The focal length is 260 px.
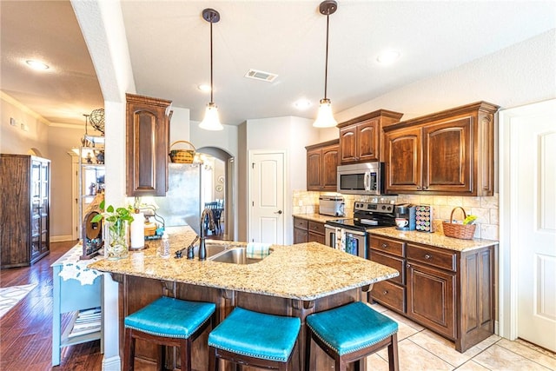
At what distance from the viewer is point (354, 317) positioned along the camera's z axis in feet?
4.85

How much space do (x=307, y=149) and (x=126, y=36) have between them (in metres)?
3.34

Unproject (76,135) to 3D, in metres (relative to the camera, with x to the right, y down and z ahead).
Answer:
(-4.99, -1.25, 6.41)

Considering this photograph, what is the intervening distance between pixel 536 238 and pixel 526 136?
3.08 ft

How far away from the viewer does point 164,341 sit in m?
1.47

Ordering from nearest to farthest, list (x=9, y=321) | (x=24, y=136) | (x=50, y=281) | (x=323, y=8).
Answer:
(x=323, y=8)
(x=9, y=321)
(x=50, y=281)
(x=24, y=136)

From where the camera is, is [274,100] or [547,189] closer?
[547,189]

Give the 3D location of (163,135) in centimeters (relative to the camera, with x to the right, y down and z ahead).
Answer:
(-105, -46, 239)

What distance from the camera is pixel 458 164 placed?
2578mm

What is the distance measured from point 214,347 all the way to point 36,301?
338 cm

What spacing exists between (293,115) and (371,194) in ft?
7.36

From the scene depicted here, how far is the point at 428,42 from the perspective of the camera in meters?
2.42

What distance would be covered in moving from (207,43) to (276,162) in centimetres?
276

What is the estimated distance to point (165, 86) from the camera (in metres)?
3.47

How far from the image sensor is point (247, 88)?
357 centimetres

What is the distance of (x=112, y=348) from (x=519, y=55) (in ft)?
14.3

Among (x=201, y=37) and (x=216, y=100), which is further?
(x=216, y=100)

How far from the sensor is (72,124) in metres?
6.29

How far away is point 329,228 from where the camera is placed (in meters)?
3.79

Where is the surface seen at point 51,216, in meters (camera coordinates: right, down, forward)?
(-5.55, 0.77, 6.37)

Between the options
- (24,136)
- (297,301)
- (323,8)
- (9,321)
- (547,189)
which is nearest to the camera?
(297,301)

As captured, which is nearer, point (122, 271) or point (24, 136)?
point (122, 271)

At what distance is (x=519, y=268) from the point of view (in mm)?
2479
